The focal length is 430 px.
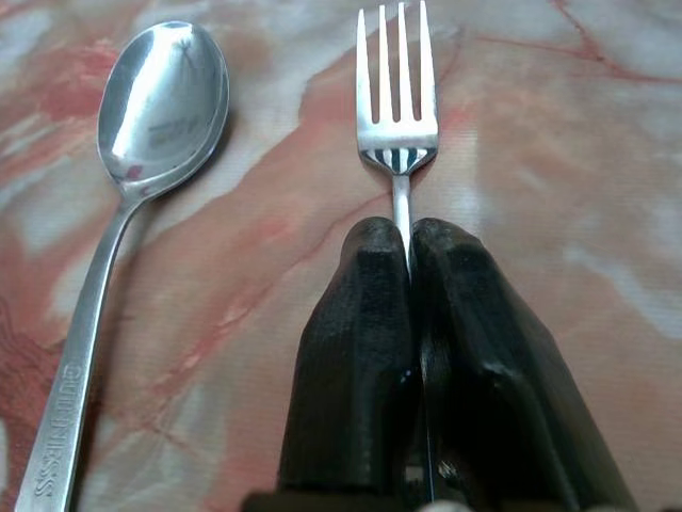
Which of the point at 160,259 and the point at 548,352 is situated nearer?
the point at 548,352

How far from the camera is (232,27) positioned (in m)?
0.158

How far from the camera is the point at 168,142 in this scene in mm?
126

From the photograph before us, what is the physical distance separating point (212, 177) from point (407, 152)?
57 mm

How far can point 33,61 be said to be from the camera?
0.572 ft

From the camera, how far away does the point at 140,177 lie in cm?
12.3

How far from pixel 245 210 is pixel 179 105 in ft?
0.135

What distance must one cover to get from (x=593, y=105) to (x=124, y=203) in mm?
135

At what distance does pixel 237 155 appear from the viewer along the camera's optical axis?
12.9 cm

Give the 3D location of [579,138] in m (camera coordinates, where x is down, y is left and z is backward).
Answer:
(-0.031, -0.065, -0.117)

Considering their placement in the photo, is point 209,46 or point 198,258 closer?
point 198,258

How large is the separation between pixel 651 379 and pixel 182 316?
10.3 cm

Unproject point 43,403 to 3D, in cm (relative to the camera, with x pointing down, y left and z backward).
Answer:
(3.5, 6.8, -9.7)

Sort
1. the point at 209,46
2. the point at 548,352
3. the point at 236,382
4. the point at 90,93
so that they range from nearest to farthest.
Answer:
the point at 548,352, the point at 236,382, the point at 209,46, the point at 90,93

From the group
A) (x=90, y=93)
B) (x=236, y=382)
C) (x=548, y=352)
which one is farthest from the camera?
(x=90, y=93)

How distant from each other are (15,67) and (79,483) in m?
0.169

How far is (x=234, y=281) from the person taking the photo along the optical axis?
0.356 feet

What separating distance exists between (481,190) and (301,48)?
8.2cm

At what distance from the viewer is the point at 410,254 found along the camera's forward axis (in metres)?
0.107

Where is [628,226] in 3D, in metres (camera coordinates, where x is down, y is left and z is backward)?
(-0.006, -0.069, -0.101)

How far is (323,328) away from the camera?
0.067 metres

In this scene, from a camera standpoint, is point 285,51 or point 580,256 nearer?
point 580,256

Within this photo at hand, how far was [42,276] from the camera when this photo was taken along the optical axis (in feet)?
0.384
